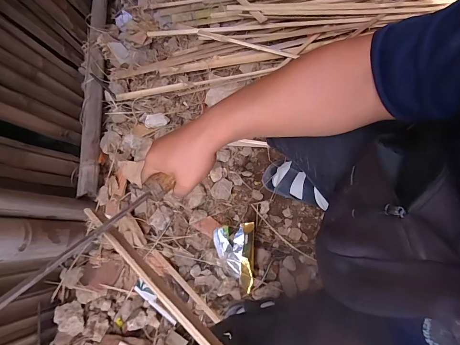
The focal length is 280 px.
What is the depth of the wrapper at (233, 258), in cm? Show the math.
Endpoints: (245, 222), (244, 293)
Actual span ~ 16.7 cm
Span in the image = sqrt((245 - 244)**2 + (293 - 222)**2) = 71 px
Distance from the camera = focal length * actual span / span in the image = 280 * 16.7 / 71 = 65.9 cm
